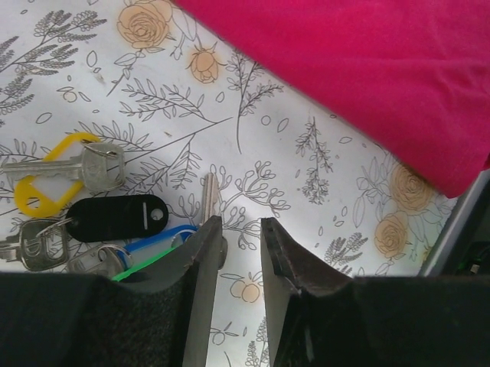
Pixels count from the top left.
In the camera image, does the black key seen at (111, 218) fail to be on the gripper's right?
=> yes
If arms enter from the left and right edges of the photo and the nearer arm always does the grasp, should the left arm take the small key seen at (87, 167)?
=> yes
